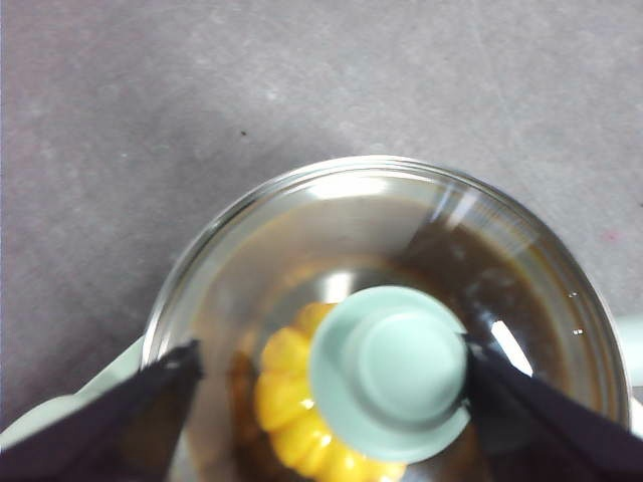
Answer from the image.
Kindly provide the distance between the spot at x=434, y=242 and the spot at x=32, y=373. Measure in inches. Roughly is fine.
about 10 inches

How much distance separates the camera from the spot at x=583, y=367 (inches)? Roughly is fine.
about 6 inches

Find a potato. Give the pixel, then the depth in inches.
not in the image

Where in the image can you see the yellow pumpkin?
x=286, y=403

